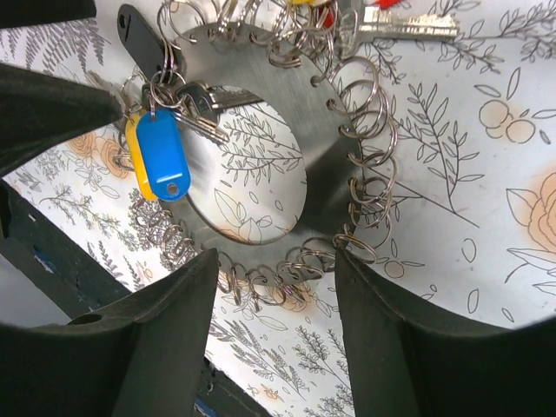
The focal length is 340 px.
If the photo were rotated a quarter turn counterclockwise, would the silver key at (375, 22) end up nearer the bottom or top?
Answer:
top
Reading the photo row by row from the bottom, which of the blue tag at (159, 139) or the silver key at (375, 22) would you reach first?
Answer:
the blue tag
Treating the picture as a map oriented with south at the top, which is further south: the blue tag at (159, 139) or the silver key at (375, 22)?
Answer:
the silver key
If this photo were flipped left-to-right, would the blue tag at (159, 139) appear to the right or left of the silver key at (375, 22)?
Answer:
right
